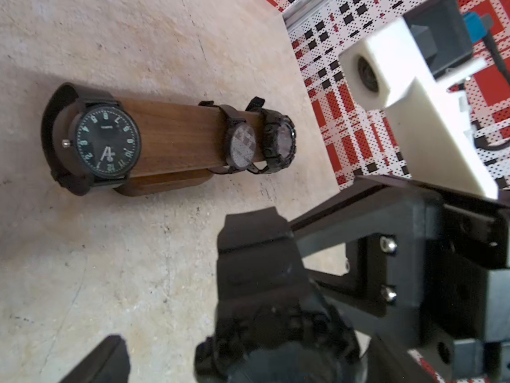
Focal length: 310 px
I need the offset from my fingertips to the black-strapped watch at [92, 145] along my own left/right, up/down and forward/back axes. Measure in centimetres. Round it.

Approximately 8 centimeters to the left, 2 centimeters up and 10 centimeters forward.

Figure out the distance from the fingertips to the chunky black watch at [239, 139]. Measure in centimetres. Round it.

20 centimeters.

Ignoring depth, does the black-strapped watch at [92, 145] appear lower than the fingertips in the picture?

No.

